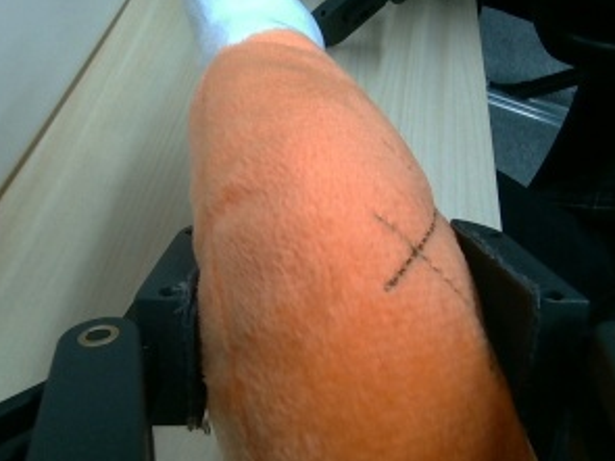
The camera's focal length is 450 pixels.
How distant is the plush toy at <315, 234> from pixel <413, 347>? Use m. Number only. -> 0.022
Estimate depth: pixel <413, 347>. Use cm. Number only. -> 6.7
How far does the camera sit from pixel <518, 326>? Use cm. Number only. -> 7.3
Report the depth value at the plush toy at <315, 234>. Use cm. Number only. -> 7.1
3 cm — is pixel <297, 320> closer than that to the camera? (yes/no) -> no
